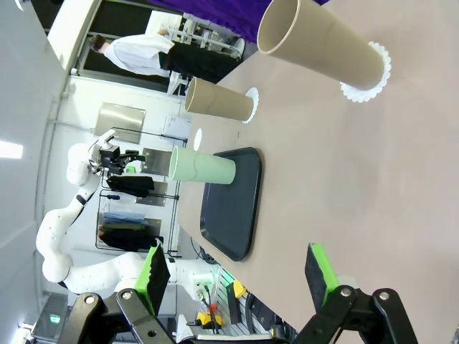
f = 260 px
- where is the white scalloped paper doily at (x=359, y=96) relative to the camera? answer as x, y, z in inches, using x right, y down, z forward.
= (7.0, -4.6, 12.8)
